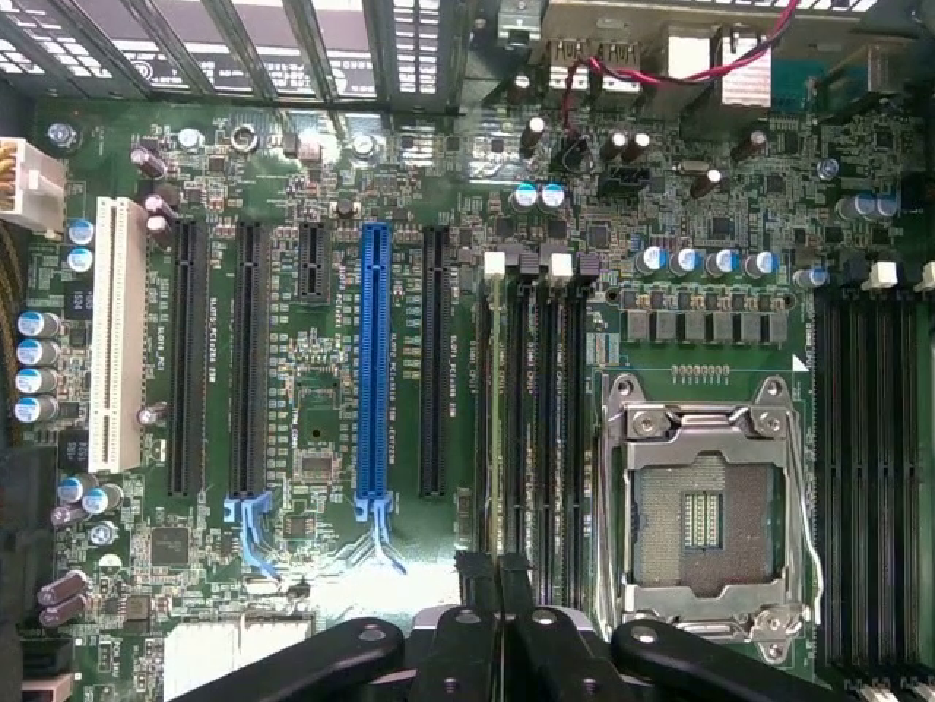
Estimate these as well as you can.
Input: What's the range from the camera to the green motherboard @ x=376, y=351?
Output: 197 mm
